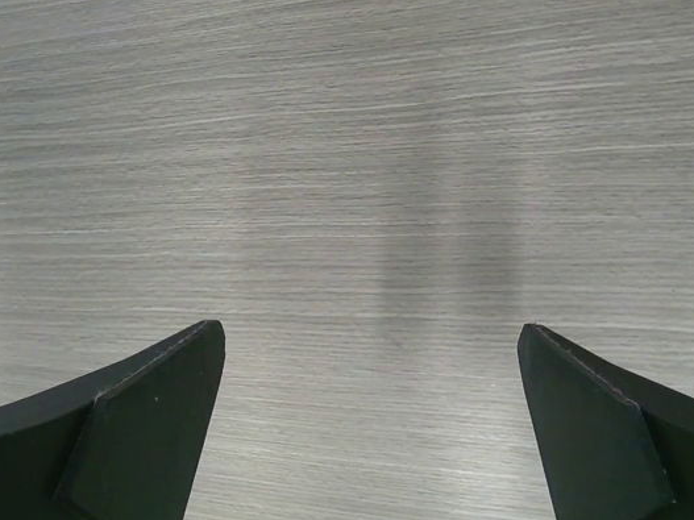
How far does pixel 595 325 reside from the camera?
0.822 ft

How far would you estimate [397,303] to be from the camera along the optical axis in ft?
0.934

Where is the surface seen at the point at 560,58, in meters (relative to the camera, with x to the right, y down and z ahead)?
(0.109, -0.103, 0.257)

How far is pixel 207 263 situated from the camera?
32.5 cm

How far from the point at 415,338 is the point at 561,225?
9.7cm

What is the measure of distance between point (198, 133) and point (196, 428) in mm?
238

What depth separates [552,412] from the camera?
0.119m

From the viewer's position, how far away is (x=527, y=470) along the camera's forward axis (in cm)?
26.1

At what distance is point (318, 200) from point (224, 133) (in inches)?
2.97

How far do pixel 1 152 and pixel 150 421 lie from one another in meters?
0.362

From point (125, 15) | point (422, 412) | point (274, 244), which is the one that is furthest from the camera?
point (125, 15)

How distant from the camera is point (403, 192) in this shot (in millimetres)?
284

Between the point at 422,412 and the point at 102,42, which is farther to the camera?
the point at 102,42

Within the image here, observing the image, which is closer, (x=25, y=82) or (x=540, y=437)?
(x=540, y=437)

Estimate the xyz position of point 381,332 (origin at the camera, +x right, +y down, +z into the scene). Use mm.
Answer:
(19, 40, 287)

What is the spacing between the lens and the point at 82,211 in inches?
14.07

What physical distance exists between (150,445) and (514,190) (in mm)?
217

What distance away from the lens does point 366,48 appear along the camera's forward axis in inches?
11.48

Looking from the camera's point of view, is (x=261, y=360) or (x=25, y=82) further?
(x=25, y=82)

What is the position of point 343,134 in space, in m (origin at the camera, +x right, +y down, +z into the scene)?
(-0.002, -0.071, 0.296)

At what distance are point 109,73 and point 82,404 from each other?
0.323 m

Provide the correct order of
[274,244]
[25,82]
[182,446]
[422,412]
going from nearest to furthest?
[182,446]
[422,412]
[274,244]
[25,82]

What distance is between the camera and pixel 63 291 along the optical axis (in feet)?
1.189
